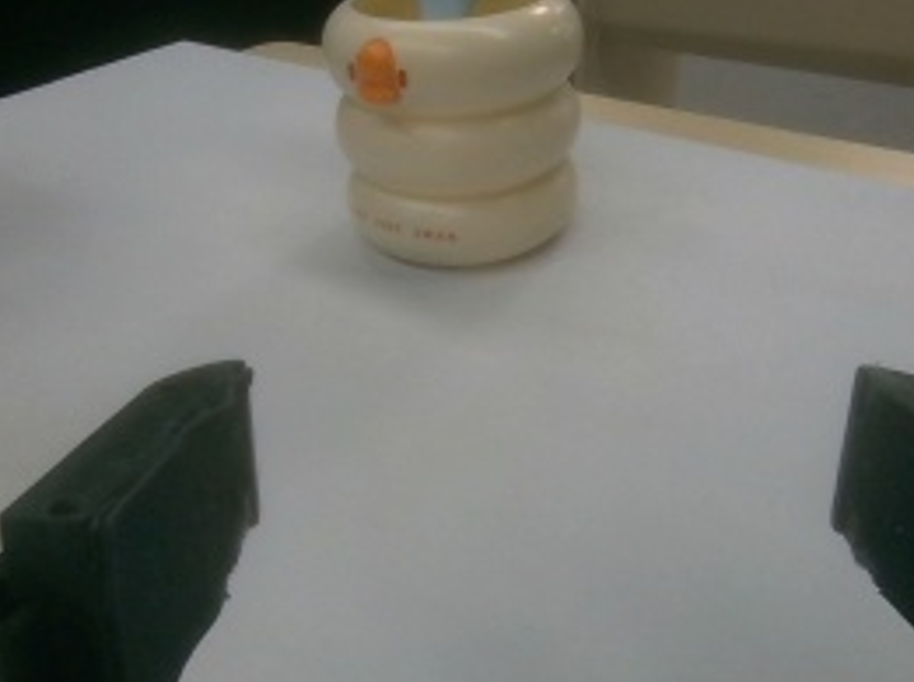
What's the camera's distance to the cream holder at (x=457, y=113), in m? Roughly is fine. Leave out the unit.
0.28
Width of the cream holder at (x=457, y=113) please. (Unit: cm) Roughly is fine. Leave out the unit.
10
